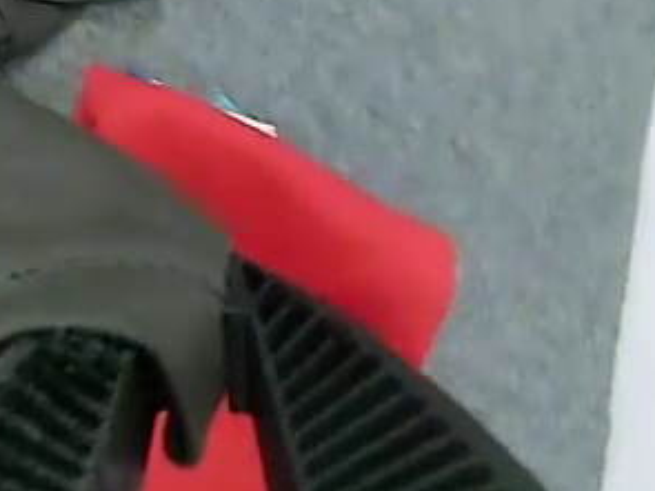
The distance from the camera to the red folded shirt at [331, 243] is 347 millimetres.
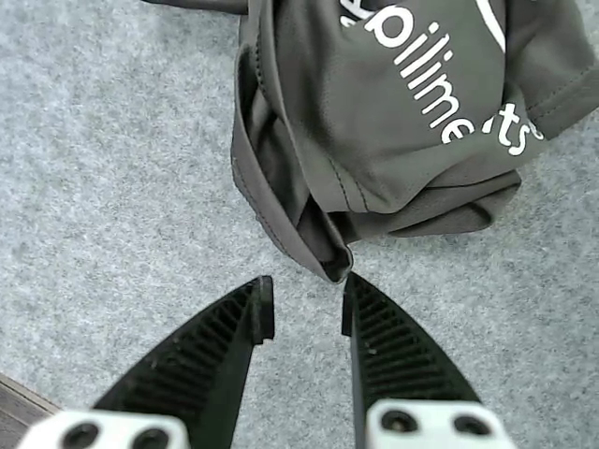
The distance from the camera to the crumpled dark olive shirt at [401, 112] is 156 millimetres.
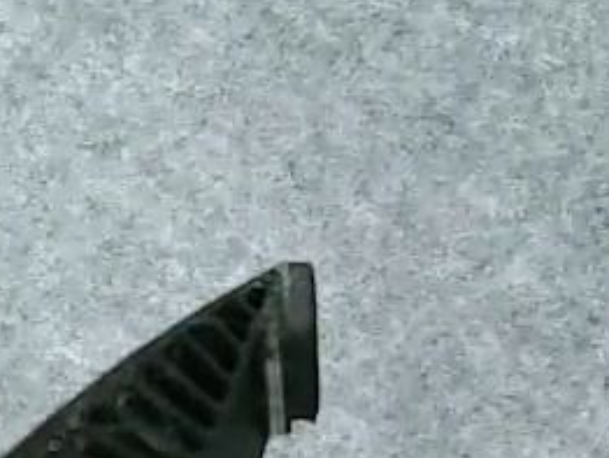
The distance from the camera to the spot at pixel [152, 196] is 255 millimetres.
